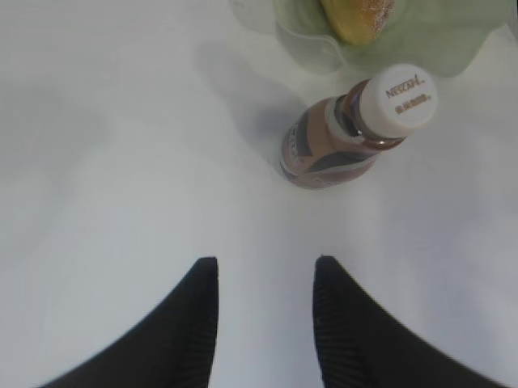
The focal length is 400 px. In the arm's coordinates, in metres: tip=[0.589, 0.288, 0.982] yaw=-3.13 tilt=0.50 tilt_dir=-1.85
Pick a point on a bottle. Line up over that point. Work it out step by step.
Bottle: pixel (335, 141)
Spot straight below the gripper: (222, 247)
Gap right in the picture ≈ 0.057 m
Gap up in the picture ≈ 0.066 m
Picture right, in the arm's axes = (cos(yaw), sin(yaw)) = (cos(-3.13), sin(-3.13)) = (-1.000, -0.012)
Picture up, in the arm's axes = (-sin(yaw), cos(yaw)) = (0.012, -1.000)
Move = gap right × picture right + gap up × picture up = 0.057 × (-1.000, -0.012) + 0.066 × (0.012, -1.000) = (-0.056, -0.067) m
Goal = tip + move = (0.589, 0.288) + (-0.056, -0.067) = (0.533, 0.221) m
Length of the move = √((-0.056)² + (-0.067)²) = 0.087 m
Already lined up (within 0.02 m)? 0.087 ≥ 0.02, so no
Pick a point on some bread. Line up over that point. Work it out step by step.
Bread: pixel (357, 20)
Spot straight below the gripper: (222, 247)
Gap right in the picture ≈ 0.099 m
Gap up in the picture ≈ 0.179 m
Picture right, in the arm's axes = (cos(yaw), sin(yaw)) = (cos(-3.13), sin(-3.13)) = (-1.000, -0.012)
Picture up, in the arm's axes = (-sin(yaw), cos(yaw)) = (0.012, -1.000)
Move = gap right × picture right + gap up × picture up = 0.099 × (-1.000, -0.012) + 0.179 × (0.012, -1.000) = (-0.097, -0.180) m
Goal = tip + move = (0.589, 0.288) + (-0.097, -0.180) = (0.492, 0.108) m
Length of the move = √((-0.097)² + (-0.180)²) = 0.204 m
Already lined up (within 0.02 m)? 0.204 ≥ 0.02, so no
